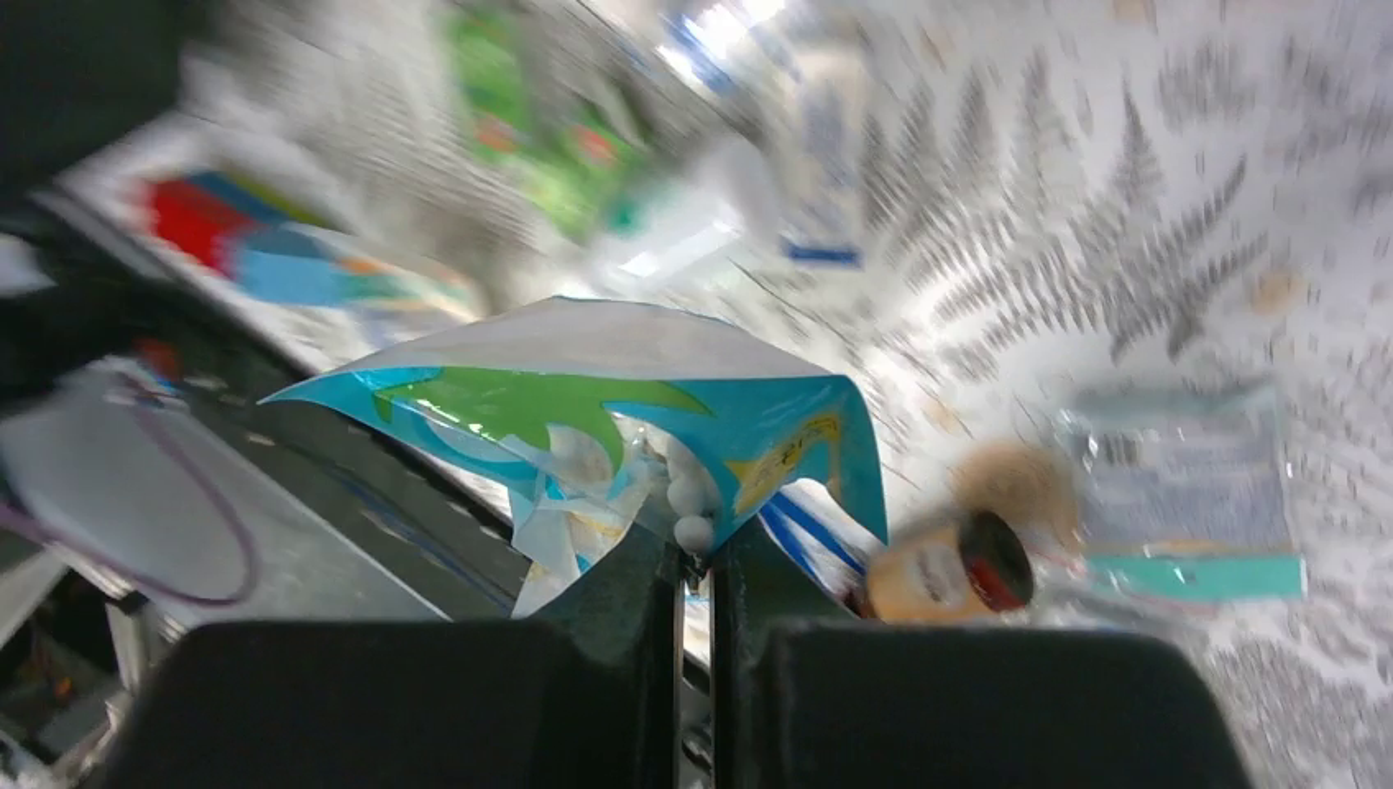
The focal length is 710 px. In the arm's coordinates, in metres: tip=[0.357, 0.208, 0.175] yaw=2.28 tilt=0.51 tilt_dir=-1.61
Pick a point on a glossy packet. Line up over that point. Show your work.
Glossy packet: pixel (472, 393)
Where the gripper would land: (867, 245)
Error right in the image ≈ -0.019 m
Error up in the image ≈ 0.040 m, after correcting for the viewing angle (in raw pixels, the point is below the landing spot)
Image right, in the arm's axes = (cos(yaw), sin(yaw)) = (cos(2.28), sin(2.28)) = (-0.651, 0.759)
Image up, in the arm's axes = (-sin(yaw), cos(yaw)) = (-0.759, -0.651)
Move = error right × image right + error up × image up = -0.019 × (-0.651, 0.759) + 0.040 × (-0.759, -0.651) = (-0.018, -0.040) m
Target = tip + move = (0.357, 0.208) + (-0.018, -0.040) = (0.339, 0.168) m
Distance to move = √((-0.018)² + (-0.040)²) = 0.044 m
Lined up to begin with (within 0.02 m)? 0.044 ≥ 0.02, so no
